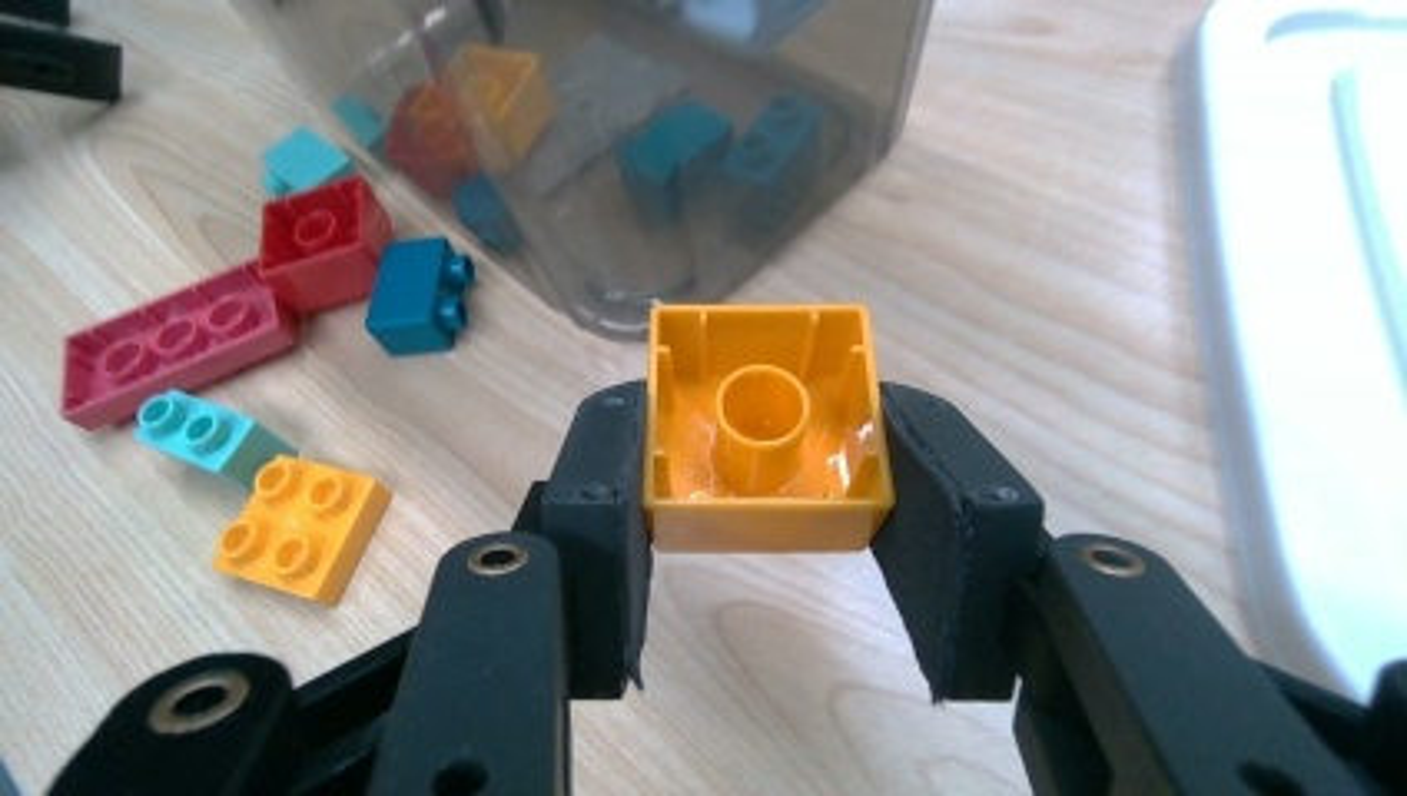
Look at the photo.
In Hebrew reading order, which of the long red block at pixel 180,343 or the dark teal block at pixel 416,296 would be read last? the long red block
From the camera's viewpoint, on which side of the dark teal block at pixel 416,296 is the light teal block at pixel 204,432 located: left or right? left
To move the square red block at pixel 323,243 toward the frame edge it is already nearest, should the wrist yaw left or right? right
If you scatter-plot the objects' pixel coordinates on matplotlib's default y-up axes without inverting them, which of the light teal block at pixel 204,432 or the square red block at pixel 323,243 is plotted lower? the square red block
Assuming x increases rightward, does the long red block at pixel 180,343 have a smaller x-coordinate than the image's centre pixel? yes
